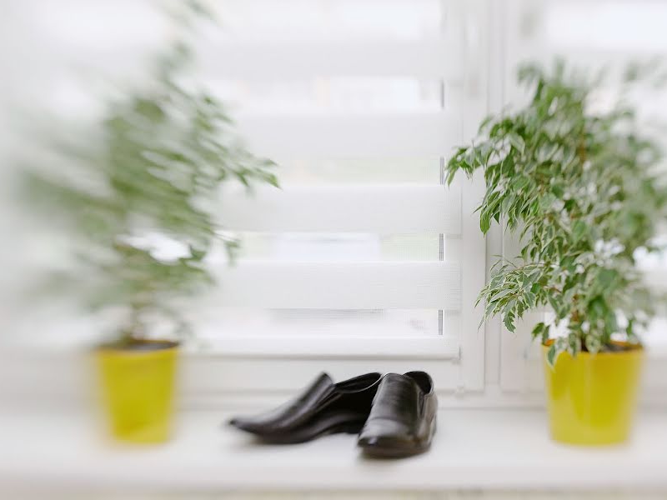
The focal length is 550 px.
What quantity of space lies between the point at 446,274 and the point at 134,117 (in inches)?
23.8

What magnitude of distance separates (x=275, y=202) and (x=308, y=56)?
28 cm

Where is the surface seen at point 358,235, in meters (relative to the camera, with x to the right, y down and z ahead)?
(0.05, -0.03, 1.05)

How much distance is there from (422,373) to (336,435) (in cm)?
18

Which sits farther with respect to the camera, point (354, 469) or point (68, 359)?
point (354, 469)

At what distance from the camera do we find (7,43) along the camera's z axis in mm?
584

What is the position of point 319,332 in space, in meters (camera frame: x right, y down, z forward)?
(-0.03, 0.16, 1.07)

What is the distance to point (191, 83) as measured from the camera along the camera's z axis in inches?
35.8

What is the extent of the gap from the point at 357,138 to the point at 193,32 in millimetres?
335

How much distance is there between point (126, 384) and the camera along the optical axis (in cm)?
76

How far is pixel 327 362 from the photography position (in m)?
1.06

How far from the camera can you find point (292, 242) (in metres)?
1.06

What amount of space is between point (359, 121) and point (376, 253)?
0.25 metres

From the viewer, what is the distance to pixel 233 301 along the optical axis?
104 centimetres

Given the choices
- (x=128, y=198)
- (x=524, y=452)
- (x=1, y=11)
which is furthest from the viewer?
(x=524, y=452)

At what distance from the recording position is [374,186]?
1.04 metres

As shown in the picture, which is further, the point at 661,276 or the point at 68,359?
the point at 661,276

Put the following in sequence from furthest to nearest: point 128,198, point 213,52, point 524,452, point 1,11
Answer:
point 213,52
point 524,452
point 128,198
point 1,11

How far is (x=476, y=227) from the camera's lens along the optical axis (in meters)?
1.02

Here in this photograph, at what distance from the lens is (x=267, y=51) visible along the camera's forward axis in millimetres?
1028

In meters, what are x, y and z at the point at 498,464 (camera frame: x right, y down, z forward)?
(0.24, 0.31, 0.81)

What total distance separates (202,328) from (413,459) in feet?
1.39
